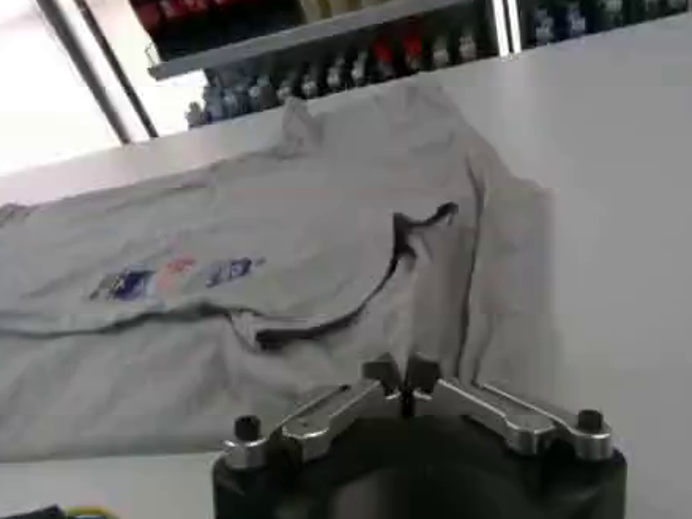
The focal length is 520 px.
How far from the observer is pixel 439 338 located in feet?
0.88

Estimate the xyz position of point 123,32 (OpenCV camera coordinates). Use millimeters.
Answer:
(-846, -868, 2063)

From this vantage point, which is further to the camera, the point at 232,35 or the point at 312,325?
the point at 232,35

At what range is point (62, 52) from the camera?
217.8 cm

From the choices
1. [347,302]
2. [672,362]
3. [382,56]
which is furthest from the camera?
[382,56]

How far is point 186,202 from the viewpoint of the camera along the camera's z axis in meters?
0.51

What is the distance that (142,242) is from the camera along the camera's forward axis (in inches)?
18.51

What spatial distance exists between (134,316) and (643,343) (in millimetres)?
315

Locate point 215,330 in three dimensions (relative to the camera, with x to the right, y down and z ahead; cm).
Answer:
(-8.1, 4.4, 33.3)

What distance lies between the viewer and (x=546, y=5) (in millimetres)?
1353

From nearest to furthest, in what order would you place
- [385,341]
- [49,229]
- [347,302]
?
[385,341]
[347,302]
[49,229]

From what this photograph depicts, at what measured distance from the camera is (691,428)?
198 mm

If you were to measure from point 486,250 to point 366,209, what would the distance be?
107mm

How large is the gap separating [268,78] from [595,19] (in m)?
0.88

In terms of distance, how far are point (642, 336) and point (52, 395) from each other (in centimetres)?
34.1

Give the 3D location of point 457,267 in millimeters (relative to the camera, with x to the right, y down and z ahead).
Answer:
(67, 5, 308)

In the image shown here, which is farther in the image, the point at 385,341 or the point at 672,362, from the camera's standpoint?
the point at 385,341

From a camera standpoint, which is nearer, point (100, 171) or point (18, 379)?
point (18, 379)

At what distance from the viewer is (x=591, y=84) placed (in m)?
0.46

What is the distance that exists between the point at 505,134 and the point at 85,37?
2.17 metres

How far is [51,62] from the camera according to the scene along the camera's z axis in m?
2.21

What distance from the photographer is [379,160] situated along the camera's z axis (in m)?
0.45

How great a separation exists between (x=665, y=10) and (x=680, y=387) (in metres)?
1.26
